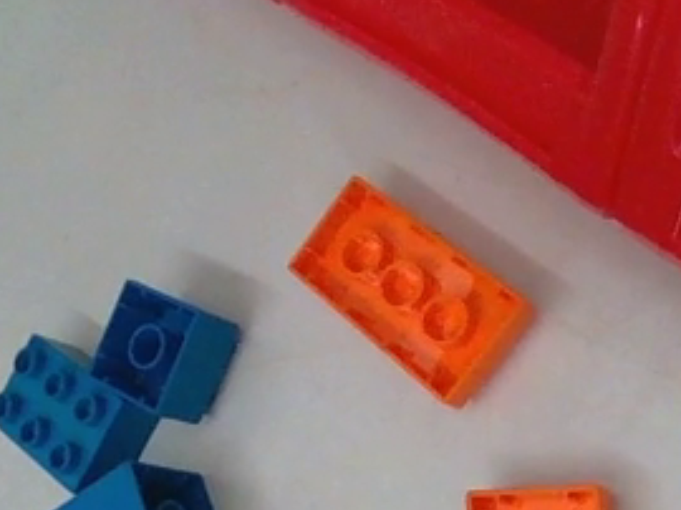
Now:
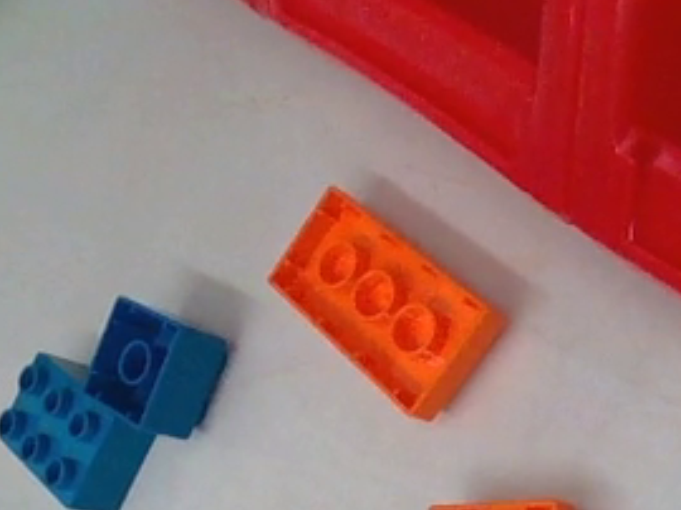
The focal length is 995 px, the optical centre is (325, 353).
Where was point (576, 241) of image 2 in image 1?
[602, 236]
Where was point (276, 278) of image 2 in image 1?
[296, 266]
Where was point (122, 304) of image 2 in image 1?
[131, 288]
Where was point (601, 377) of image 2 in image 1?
[630, 367]
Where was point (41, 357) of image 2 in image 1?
[36, 339]
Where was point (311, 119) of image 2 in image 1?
[321, 107]
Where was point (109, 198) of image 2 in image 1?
[99, 178]
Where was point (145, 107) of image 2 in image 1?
[136, 86]
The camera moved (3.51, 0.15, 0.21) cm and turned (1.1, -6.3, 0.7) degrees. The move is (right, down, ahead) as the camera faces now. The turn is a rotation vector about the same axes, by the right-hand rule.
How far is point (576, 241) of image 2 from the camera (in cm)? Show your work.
In image 1: (602, 236)
Lens distortion: small
With the camera's turn undone = (602, 236) rotated by (-1.1, 6.3, -0.7) degrees = (722, 247)
Disparity in x = 722 - 576 = 146 px
Pixels from centre = 722 - 325 = 397 px
Depth = (focal length * move right - pixels from centre * move ahead) / disparity = (995 * 3.51 - 397 * 0.21) / 146 = (3492.45 - 83.37) / 146 = 3409.08 / 146 = 23.3 cm
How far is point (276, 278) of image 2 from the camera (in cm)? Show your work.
In image 1: (296, 266)
Lens distortion: small
With the camera's turn undone = (296, 266) rotated by (-1.1, 6.3, -0.7) degrees = (405, 285)
Disparity in x = 405 - 276 = 129 px
Pixels from centre = 405 - 325 = 80 px
Depth = (focal length * move right - pixels from centre * move ahead) / disparity = (995 * 3.51 - 80 * 0.21) / 129 = (3492.45 - 16.8) / 129 = 3475.65 / 129 = 26.9 cm
